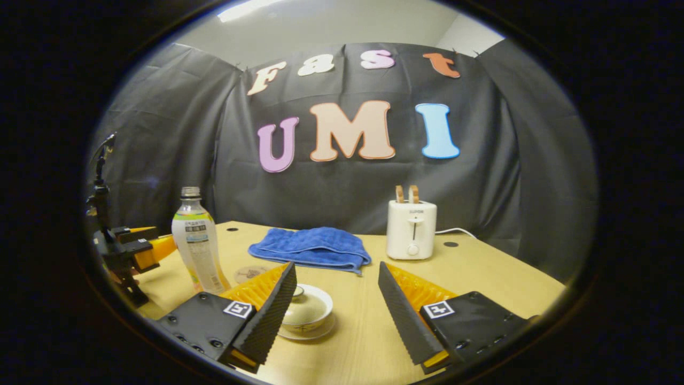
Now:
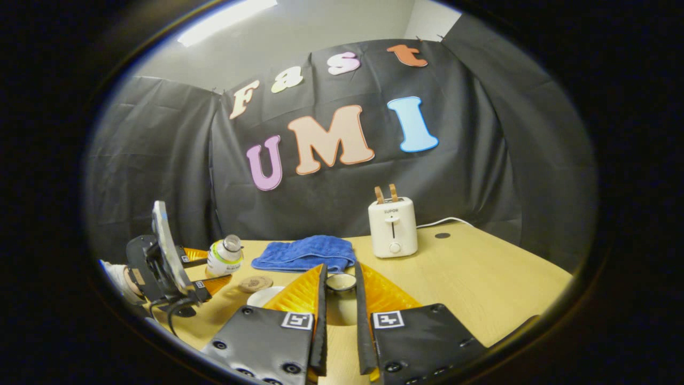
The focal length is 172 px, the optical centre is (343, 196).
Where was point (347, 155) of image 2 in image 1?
[366, 149]
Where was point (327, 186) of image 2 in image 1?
[339, 177]
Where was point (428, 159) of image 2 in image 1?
[447, 167]
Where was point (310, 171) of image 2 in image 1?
[325, 159]
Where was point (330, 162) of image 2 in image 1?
[348, 153]
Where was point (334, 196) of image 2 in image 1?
[345, 189]
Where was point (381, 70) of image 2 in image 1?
[414, 73]
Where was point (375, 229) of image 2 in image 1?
[395, 228]
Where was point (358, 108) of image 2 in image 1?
[386, 104]
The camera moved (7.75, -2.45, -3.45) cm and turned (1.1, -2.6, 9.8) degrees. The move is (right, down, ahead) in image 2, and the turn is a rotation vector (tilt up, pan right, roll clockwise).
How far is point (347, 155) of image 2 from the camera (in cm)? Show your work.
In image 1: (366, 149)
Lens distortion: too large to triangulate
Depth ≈ 75.2 cm
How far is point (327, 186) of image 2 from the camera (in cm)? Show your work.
In image 1: (339, 177)
Lens distortion: small
Corrected for the turn = (339, 177) rotated by (-1.1, 2.6, -9.8) degrees = (344, 181)
Disparity in x = 344 - 327 = 17 px
Pixels from centre = 344 - 343 = 1 px
Depth = (focal length × move right - pixels from centre × move ahead) / disparity = (172 × 7.75 - 1 × (-3.45)) / 17 = (1333 - (-3.45)) / 17 = 1336.45 / 17 = 78.6 cm
